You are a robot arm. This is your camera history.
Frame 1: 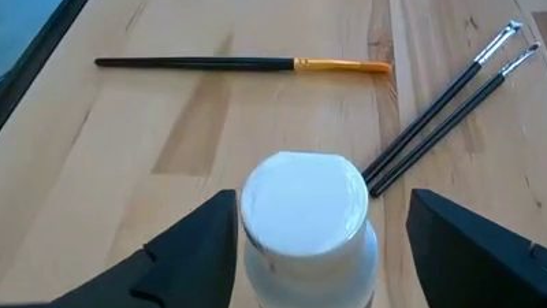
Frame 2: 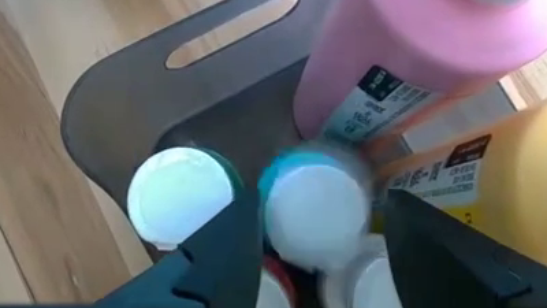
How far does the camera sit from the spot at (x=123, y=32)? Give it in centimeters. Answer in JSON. {"value_cm": 23}
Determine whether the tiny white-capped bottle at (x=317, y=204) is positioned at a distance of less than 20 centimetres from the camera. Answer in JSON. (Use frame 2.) {"value": true}
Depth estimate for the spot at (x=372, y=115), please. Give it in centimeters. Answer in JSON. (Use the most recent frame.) {"value_cm": 13}
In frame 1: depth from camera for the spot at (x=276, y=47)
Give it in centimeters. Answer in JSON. {"value_cm": 28}
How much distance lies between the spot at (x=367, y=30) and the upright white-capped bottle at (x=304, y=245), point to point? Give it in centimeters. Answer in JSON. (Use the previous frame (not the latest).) {"value_cm": 22}
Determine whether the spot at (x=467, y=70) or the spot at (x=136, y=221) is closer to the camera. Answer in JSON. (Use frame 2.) {"value": "spot at (x=467, y=70)"}
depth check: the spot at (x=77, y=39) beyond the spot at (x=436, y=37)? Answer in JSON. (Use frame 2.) {"value": true}
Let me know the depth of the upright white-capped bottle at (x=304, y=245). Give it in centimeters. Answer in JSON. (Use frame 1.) {"value_cm": 9}
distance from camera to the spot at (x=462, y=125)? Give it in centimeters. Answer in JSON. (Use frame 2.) {"value_cm": 23}
